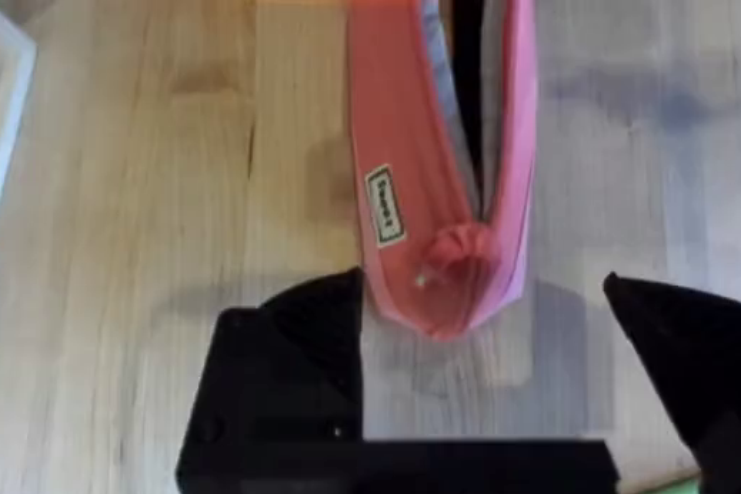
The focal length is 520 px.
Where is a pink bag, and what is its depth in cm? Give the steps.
Location: (444, 219)
Endpoints: (442, 30), (442, 339)
Apparent size = 339 − 30 = 309 px
Real size ≈ 12.8 cm
Distance = focal length × real size / apparent size = 520 × 12.8 / 309 = 21.5 cm
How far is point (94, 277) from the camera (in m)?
0.277
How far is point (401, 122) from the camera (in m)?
0.214
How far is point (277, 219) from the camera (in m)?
0.283
